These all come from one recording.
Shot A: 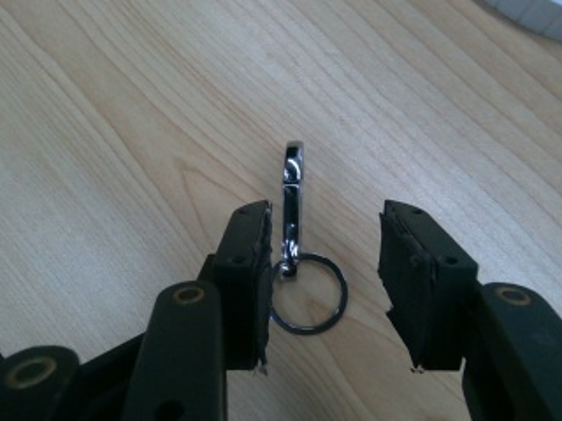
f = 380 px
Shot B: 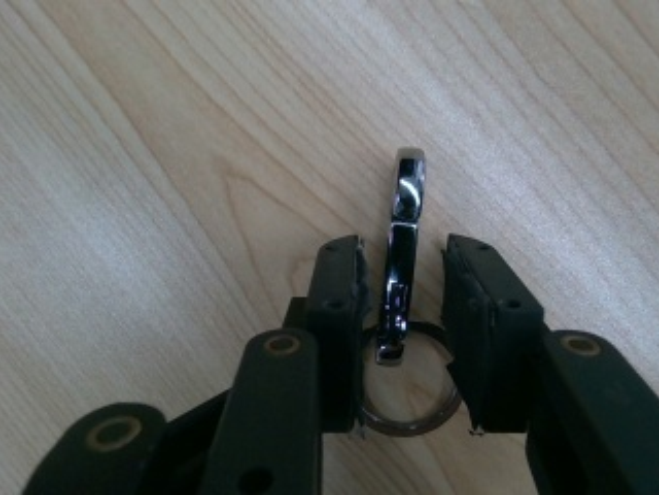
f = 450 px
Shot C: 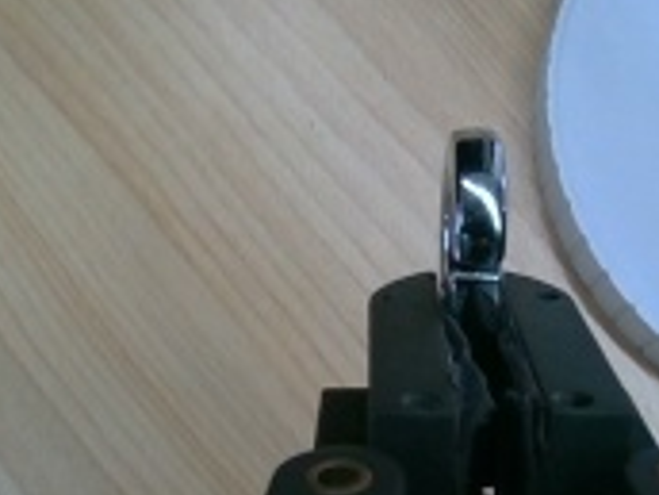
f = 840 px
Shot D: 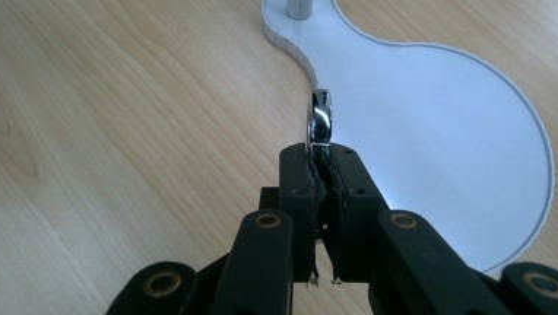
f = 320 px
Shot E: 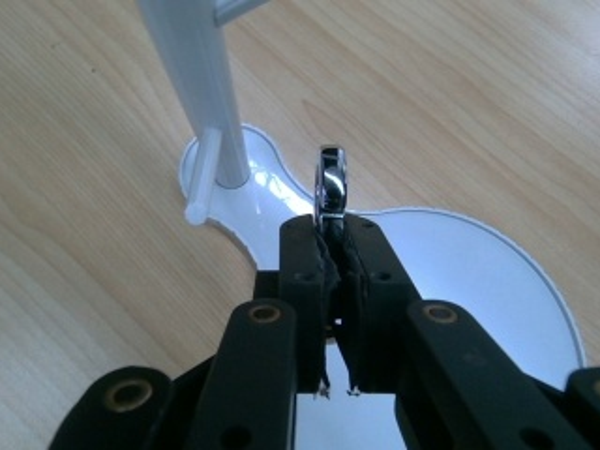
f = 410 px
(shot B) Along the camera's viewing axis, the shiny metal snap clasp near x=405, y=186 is 91 millimetres out.
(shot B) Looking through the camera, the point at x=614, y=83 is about 105 millimetres away.
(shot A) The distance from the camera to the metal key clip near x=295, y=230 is 129 millimetres.
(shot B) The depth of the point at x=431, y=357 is 110 millimetres.
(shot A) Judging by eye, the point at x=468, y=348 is 72 millimetres from the camera.
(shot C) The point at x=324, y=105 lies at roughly 231 millimetres from the camera.
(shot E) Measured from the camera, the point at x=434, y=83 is 256 millimetres away.
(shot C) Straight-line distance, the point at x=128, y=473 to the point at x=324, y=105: 109 millimetres.
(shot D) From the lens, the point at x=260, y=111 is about 236 millimetres away.
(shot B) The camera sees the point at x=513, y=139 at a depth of 108 millimetres.
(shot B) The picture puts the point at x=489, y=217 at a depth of 108 millimetres.
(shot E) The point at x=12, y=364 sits 213 millimetres from the camera.
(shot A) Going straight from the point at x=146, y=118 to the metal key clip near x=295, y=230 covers 78 millimetres.
